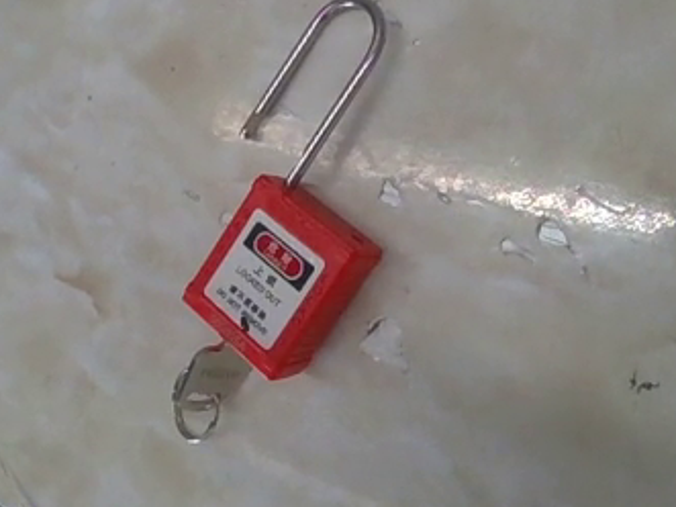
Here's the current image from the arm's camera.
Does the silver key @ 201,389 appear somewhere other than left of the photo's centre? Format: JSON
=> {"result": "no"}
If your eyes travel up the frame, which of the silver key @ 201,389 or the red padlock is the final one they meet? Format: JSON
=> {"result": "the red padlock"}
